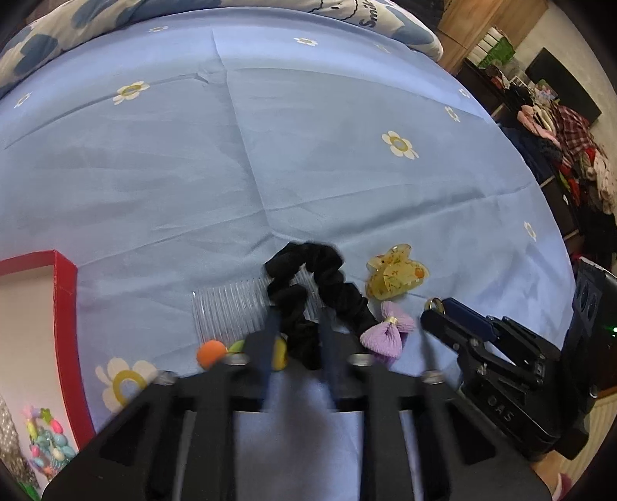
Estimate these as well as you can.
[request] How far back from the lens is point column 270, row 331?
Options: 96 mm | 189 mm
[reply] 96 mm
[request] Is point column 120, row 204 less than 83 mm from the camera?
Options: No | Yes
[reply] No
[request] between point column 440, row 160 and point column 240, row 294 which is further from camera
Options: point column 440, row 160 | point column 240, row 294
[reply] point column 440, row 160
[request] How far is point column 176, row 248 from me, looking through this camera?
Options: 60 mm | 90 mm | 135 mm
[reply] 135 mm
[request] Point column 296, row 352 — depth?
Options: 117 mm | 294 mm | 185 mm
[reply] 117 mm
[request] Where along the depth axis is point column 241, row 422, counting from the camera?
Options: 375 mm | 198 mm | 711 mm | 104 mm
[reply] 104 mm
